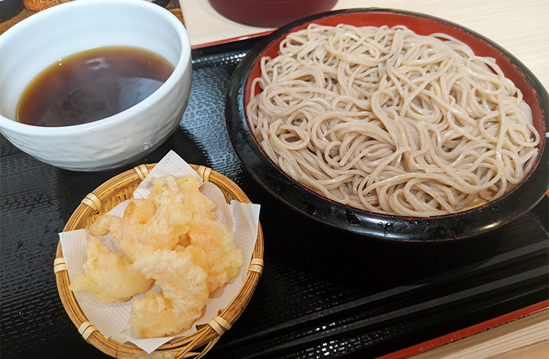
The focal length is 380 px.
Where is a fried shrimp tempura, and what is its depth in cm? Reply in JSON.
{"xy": [167, 256], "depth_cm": 19.9}
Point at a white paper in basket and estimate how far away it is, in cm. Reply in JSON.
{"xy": [121, 311], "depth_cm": 22.1}
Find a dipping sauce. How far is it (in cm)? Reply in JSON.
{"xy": [91, 86], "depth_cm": 27.4}
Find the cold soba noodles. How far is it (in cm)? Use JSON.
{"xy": [391, 119], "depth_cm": 28.3}
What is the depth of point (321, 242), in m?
0.255
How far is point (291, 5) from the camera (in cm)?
36.7
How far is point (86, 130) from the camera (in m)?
0.207
